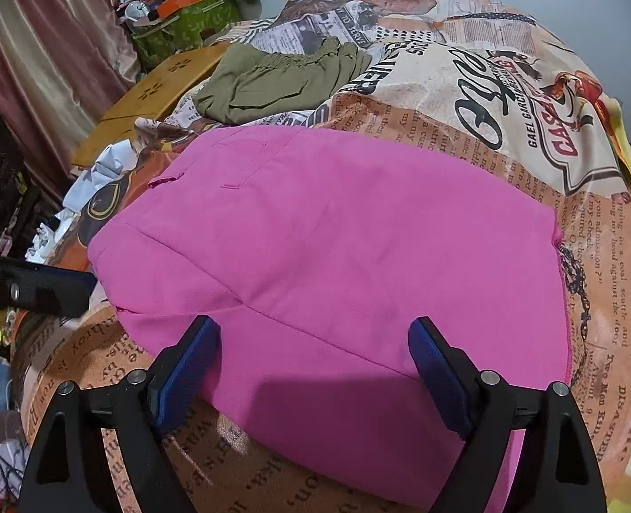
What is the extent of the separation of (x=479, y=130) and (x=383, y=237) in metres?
0.197

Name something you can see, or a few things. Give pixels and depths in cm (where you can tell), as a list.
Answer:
- olive-green garment (274, 83): 35.4 cm
- striped curtain (52, 42)
- pink pants (319, 243): 12.9 cm
- cluttered green basket (185, 25)
- newspaper-print bedspread (520, 132): 21.4 cm

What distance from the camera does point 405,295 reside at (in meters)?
0.113

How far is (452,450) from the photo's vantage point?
0.067 meters

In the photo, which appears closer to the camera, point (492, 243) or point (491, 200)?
point (492, 243)

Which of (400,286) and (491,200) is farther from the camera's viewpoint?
(491,200)

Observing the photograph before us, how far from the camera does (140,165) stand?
0.333m

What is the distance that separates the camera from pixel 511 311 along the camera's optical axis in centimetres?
10.2

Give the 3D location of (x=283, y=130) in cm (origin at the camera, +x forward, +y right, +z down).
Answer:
(19.5, -2.4, -9.6)

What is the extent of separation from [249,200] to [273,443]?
0.118 metres

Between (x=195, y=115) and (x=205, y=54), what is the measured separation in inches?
17.59

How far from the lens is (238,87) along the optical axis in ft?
1.206

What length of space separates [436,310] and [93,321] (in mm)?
184

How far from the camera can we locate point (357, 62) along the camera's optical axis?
0.331 meters

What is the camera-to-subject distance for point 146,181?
306 mm

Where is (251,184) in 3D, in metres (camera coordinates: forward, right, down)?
(0.154, -0.038, -0.042)

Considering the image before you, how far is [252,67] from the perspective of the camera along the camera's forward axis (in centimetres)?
39.5

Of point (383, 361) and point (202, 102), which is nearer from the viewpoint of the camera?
point (383, 361)
